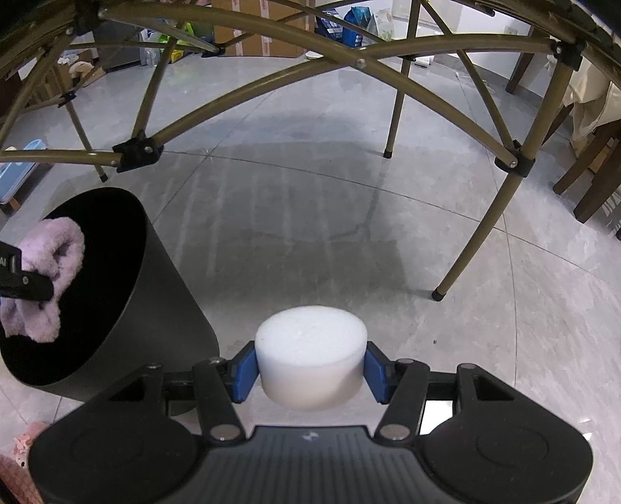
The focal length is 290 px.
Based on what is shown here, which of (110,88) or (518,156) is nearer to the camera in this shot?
(518,156)

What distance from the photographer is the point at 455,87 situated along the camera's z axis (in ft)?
3.74

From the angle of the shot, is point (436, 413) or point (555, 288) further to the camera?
point (555, 288)

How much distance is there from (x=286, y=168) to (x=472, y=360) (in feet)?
1.92

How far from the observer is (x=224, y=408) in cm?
6.6

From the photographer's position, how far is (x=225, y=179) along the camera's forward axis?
2.102 ft

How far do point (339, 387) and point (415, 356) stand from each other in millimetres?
378

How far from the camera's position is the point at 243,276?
19.99 inches

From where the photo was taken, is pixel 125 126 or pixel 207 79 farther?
pixel 207 79

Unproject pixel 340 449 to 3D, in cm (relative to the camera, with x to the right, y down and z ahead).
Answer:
(0.6, 3.4, 5.1)

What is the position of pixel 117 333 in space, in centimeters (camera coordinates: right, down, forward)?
(-13.8, 3.8, 16.8)

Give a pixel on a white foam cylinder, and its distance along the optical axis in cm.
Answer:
(311, 353), 11.2 cm

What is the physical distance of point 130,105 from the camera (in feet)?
3.08

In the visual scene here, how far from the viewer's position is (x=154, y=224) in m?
0.57

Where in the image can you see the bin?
[155,318]

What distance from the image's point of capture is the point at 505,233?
0.60m

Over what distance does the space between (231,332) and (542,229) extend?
2.760 ft

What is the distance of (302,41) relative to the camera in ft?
0.48

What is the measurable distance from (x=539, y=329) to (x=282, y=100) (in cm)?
102.9
